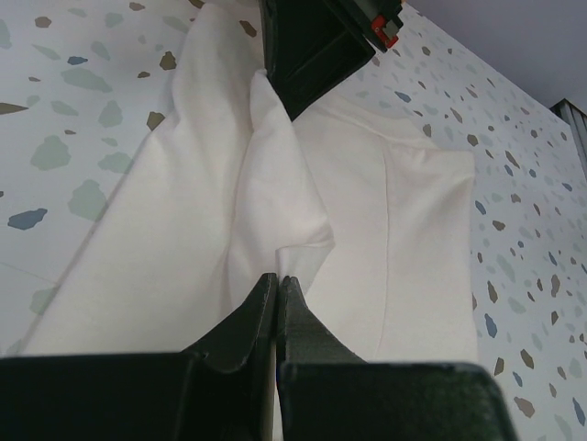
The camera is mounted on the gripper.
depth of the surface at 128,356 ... 3 centimetres
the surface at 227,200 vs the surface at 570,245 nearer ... the surface at 227,200
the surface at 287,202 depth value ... 20 centimetres
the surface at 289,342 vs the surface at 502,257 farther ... the surface at 502,257
